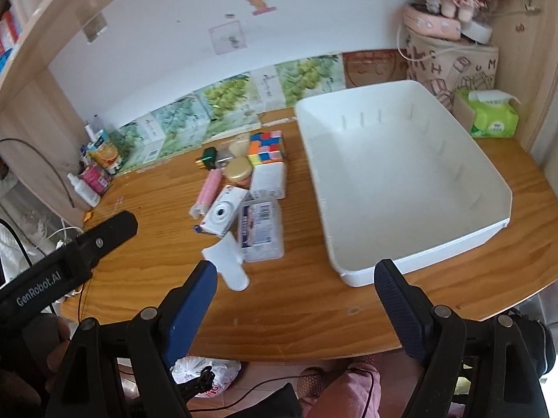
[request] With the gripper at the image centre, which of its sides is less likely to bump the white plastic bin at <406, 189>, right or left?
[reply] left
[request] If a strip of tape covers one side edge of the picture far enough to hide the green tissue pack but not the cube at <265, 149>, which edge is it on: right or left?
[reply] right
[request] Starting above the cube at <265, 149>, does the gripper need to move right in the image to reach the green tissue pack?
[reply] yes
